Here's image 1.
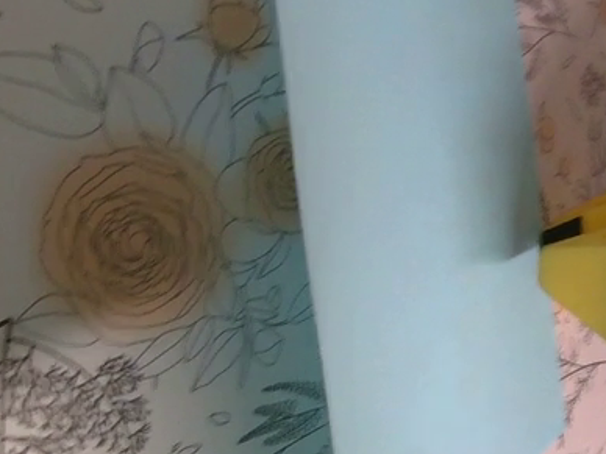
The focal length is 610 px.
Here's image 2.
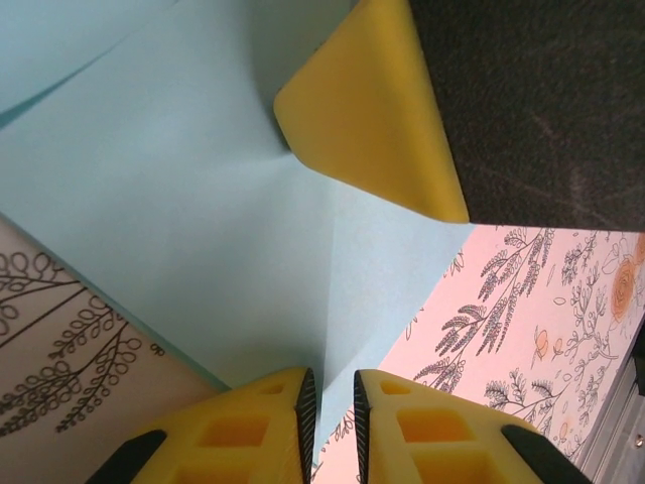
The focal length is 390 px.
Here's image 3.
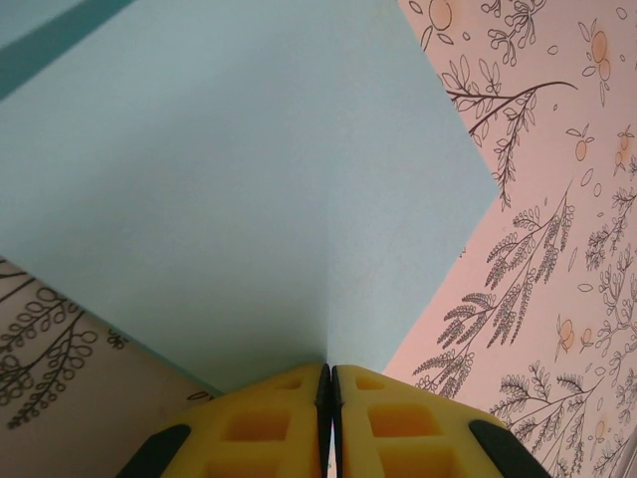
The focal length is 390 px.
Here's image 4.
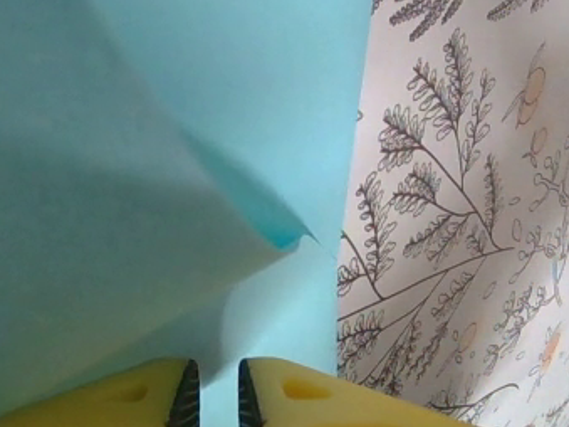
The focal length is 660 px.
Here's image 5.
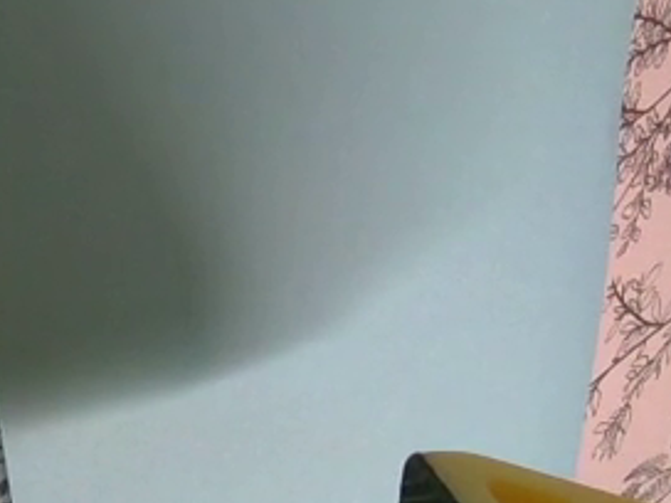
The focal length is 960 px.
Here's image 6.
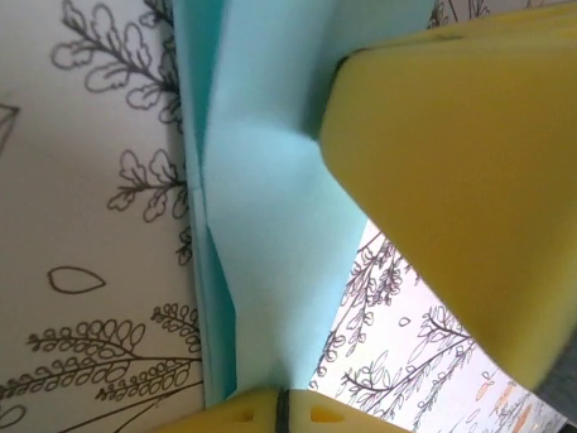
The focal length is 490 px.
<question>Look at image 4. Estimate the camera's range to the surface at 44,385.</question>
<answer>7.4 cm</answer>
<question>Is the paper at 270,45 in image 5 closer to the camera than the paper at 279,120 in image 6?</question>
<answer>no</answer>
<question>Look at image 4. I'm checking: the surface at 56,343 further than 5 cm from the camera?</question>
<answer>yes</answer>
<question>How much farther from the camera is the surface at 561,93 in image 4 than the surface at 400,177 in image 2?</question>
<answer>10.6 cm</answer>
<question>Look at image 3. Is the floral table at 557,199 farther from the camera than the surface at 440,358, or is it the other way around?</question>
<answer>the floral table at 557,199</answer>
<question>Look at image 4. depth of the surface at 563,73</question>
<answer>16.2 cm</answer>
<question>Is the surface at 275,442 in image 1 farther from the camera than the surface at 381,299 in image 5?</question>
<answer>yes</answer>
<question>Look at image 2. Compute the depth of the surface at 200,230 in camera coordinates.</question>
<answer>7.5 cm</answer>
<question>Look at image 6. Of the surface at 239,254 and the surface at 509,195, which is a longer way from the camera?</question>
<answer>the surface at 239,254</answer>
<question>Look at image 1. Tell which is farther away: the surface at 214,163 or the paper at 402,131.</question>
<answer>the paper at 402,131</answer>
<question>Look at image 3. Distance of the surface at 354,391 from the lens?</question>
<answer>7.4 cm</answer>
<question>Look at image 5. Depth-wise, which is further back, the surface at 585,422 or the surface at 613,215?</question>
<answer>the surface at 585,422</answer>
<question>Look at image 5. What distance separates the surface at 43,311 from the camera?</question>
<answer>9.0 cm</answer>
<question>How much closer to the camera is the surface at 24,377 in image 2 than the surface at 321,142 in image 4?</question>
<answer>3.5 cm</answer>
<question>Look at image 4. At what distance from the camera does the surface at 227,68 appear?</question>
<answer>7.5 cm</answer>
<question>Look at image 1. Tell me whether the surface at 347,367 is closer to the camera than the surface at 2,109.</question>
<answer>no</answer>
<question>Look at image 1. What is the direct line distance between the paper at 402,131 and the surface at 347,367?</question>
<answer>6.9 cm</answer>
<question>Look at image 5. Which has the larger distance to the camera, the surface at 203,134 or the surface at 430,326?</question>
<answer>the surface at 430,326</answer>
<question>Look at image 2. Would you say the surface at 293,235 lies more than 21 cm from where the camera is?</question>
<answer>no</answer>
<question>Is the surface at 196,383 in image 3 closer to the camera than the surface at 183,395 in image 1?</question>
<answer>yes</answer>
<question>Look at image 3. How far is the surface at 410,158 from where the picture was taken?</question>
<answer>10.5 cm</answer>
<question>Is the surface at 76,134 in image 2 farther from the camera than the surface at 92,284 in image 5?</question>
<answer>no</answer>
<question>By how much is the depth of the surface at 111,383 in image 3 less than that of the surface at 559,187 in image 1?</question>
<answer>16.3 cm</answer>
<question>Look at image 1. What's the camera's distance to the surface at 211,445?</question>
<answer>14.4 cm</answer>
